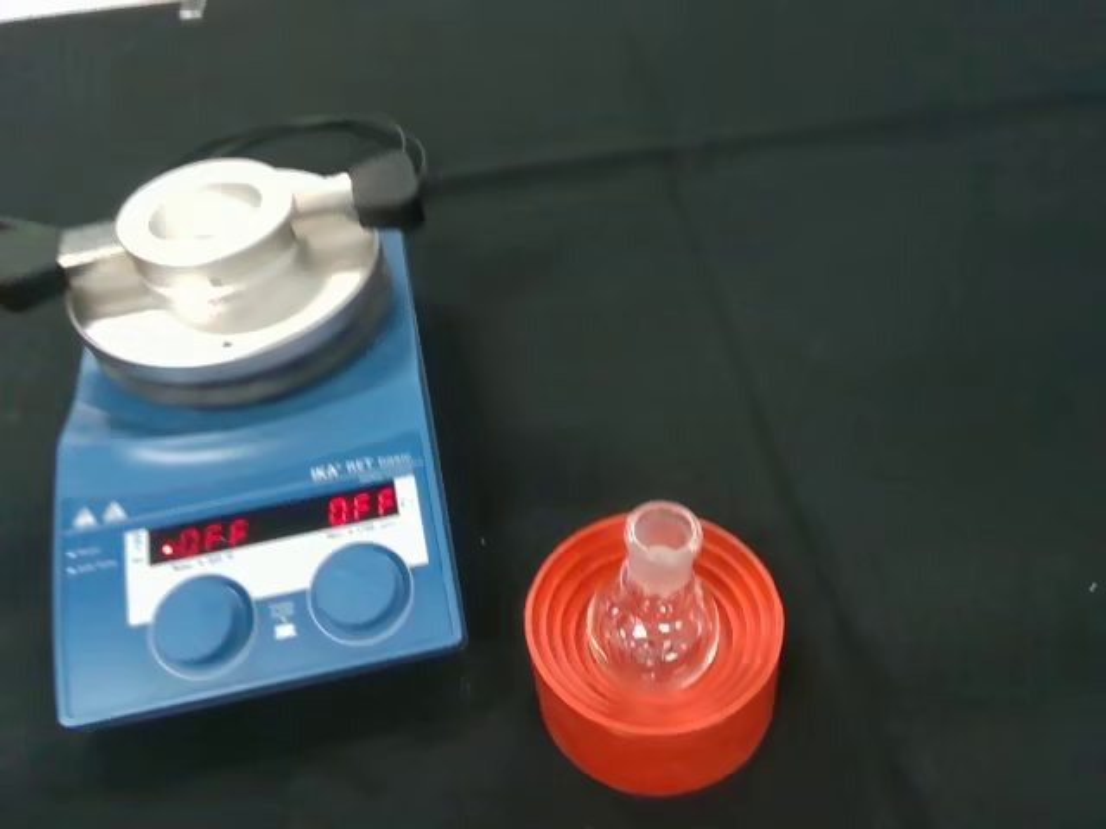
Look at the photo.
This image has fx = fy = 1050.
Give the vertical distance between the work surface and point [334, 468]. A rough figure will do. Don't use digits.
Five centimetres.
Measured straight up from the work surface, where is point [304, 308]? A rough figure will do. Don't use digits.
Eight centimetres.
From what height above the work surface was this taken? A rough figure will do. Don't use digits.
Thirty-eight centimetres.
